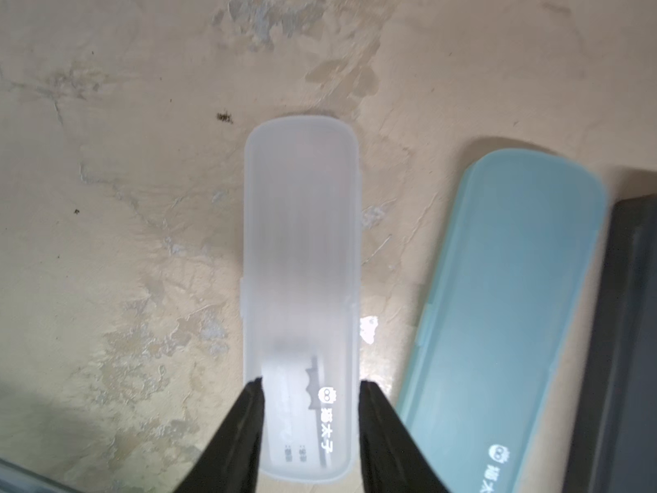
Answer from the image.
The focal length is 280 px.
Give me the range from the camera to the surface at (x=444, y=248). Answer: 18.2 centimetres
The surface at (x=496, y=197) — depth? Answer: 17.8 centimetres
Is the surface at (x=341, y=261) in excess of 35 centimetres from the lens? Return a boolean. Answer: false
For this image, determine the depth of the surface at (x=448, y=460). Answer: 18.6 centimetres
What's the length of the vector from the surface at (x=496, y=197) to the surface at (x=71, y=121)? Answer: 30.2 centimetres
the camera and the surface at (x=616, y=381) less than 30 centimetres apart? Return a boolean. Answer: true
